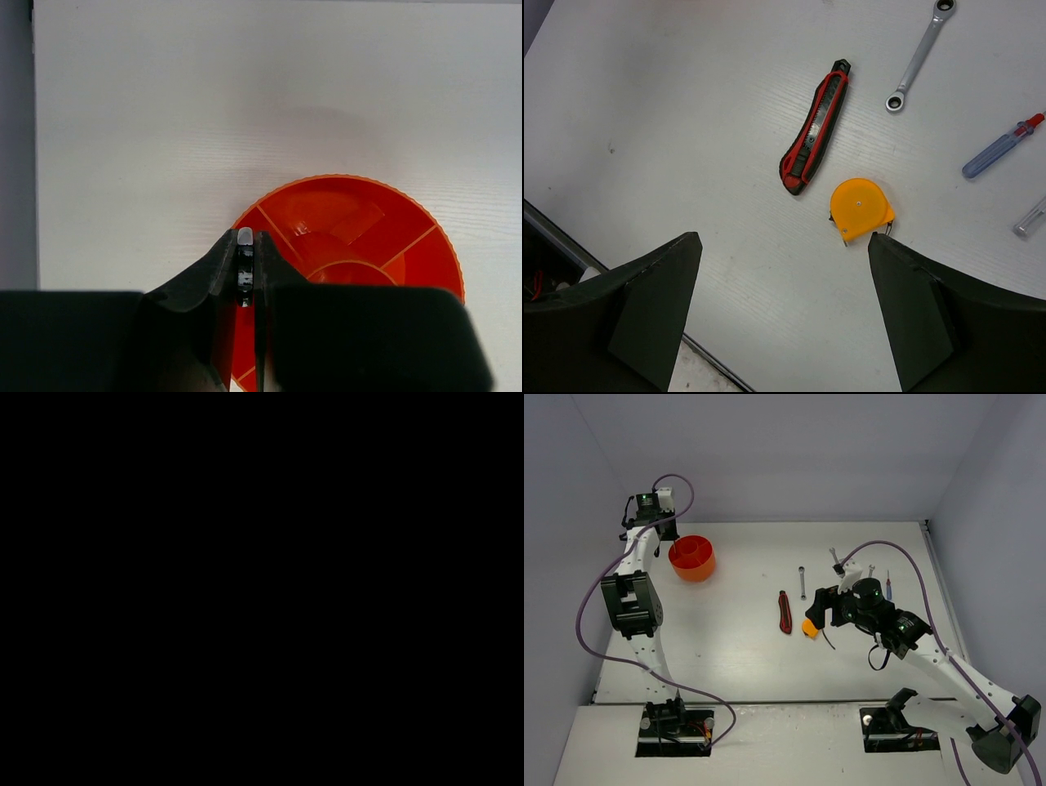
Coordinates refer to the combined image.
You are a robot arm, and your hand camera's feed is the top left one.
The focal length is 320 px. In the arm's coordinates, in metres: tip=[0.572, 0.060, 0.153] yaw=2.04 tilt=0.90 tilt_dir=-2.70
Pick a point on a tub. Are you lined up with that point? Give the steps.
Tub: pixel (360, 220)
Going straight down, the gripper lands at: (245, 237)
Error right in the picture ≈ 0.086 m
Error up in the picture ≈ 0.004 m
Picture right, in the arm's axes = (cos(yaw), sin(yaw)) = (cos(2.04), sin(2.04)) = (-0.452, 0.892)
Picture up, in the arm's axes = (-sin(yaw), cos(yaw)) = (-0.892, -0.452)
Move = error right * picture right + error up * picture up = 0.086 * (-0.452, 0.892) + 0.004 * (-0.892, -0.452) = (-0.042, 0.075) m
Target = tip + move = (0.572, 0.060) + (-0.042, 0.075) = (0.530, 0.135) m
Distance to move = sqrt((-0.042)^2 + 0.075^2) = 0.086 m
Lined up (within 0.02 m)? 0.086 >= 0.02, so no
